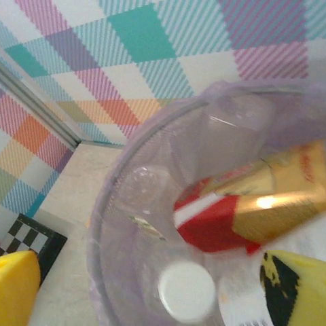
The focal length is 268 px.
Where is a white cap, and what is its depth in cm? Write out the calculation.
Position in the image: (187, 292)
Edges: (164, 307), (210, 276)
Size in the image = √((210 − 164)² + (307 − 276)²) = 55 px
Actual size ≈ 3.2 cm
Distance = focal length × actual size / size in the image = 268 × 3.2 / 55 = 15.6 cm
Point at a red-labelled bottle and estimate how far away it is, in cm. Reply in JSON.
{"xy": [230, 217], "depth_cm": 21.0}
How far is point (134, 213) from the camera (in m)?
0.255
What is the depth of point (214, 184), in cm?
24.1
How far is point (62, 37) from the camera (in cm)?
48.7
